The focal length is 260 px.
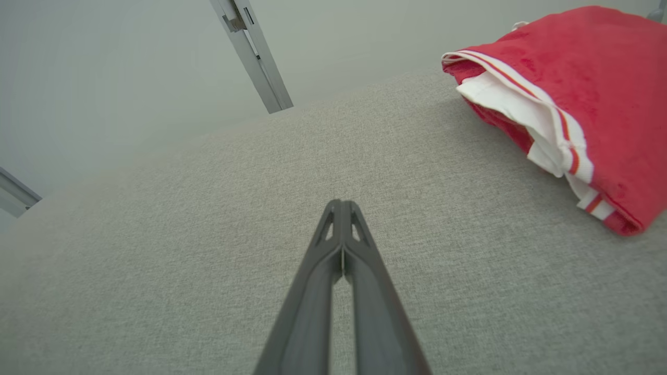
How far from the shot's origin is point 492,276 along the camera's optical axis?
0.14 metres

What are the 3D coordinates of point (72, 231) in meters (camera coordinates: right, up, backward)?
(-0.379, -0.067, -0.361)

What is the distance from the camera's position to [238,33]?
594mm

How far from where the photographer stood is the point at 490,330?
0.12 m

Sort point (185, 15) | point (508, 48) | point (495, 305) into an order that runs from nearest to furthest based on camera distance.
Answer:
point (495, 305) → point (508, 48) → point (185, 15)

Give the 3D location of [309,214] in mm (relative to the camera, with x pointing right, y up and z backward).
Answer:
(-19, -23, -210)

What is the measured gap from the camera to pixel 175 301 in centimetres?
19.2

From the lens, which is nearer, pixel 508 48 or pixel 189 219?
pixel 508 48

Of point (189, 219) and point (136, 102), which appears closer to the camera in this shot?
point (189, 219)

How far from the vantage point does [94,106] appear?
26.68 inches

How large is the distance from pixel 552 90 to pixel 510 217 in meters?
0.09

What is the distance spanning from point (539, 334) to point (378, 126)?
0.21m

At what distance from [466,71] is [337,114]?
6.36 inches

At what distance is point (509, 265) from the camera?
0.456 ft

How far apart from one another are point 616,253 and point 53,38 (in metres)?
0.99

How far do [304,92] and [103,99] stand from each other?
535 millimetres

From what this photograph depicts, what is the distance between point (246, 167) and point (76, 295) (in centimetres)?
21.0

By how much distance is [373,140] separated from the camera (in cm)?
25.9

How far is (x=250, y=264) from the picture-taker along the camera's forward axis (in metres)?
0.19

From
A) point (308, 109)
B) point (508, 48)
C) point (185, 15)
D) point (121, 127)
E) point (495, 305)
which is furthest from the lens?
point (121, 127)

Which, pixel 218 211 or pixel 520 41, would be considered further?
pixel 218 211

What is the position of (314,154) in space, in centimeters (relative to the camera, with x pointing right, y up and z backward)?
(-1.9, 3.2, -27.3)

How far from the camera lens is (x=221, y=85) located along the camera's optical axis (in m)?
0.66
